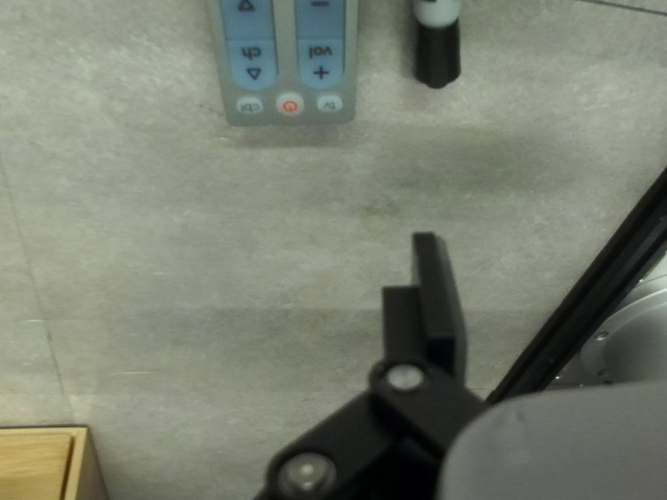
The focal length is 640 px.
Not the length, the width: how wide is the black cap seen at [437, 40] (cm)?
1.6 cm
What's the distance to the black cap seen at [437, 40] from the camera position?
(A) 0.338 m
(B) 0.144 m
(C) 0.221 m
(C)
